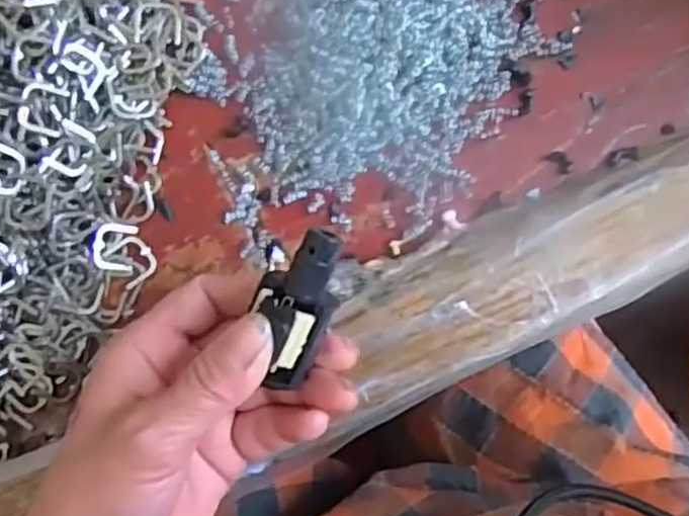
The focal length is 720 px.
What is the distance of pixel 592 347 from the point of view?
1.317 feet

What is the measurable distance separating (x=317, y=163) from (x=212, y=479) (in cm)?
12.6

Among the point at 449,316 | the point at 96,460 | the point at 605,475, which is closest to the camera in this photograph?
the point at 96,460

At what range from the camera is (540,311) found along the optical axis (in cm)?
27.0

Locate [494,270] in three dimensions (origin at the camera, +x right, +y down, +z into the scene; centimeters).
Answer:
(5.6, 0.5, 27.1)

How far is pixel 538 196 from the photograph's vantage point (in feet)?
0.941

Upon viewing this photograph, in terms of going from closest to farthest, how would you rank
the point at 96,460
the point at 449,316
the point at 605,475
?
1. the point at 96,460
2. the point at 449,316
3. the point at 605,475

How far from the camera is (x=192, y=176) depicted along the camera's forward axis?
0.971 ft

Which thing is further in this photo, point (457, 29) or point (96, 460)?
point (457, 29)

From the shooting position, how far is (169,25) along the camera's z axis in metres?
0.290

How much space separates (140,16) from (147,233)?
0.088m

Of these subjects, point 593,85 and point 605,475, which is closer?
point 593,85

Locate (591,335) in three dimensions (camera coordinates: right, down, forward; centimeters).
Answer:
(13.8, 4.3, 40.7)

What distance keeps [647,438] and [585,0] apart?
0.222 m

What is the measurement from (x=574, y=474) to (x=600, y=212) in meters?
0.148

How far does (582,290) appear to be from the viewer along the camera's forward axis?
0.271 meters

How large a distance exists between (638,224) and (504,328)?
0.063 metres

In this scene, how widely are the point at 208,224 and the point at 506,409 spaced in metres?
0.188

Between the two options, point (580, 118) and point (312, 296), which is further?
point (580, 118)

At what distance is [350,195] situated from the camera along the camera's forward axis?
28.9 centimetres

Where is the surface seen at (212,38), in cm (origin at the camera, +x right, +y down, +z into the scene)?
(-5.4, -9.0, 29.3)

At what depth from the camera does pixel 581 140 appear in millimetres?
287

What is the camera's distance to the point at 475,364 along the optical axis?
0.898ft
